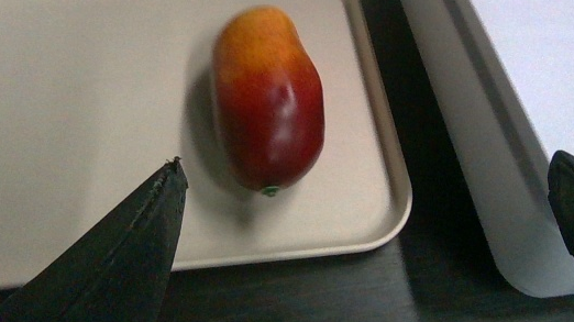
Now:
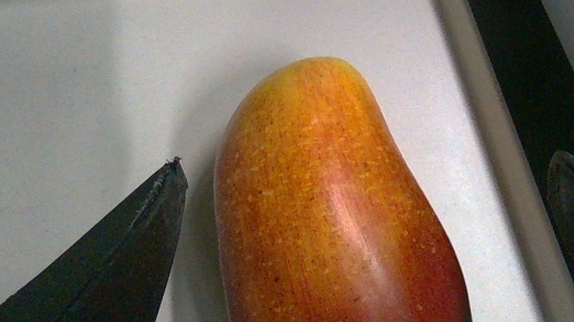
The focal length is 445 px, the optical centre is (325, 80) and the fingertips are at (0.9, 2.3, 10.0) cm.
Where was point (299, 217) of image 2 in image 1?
[253, 68]
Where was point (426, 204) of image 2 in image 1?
[314, 69]
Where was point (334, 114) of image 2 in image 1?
[274, 28]
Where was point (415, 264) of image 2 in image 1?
[304, 89]
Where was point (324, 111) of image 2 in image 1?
[270, 26]
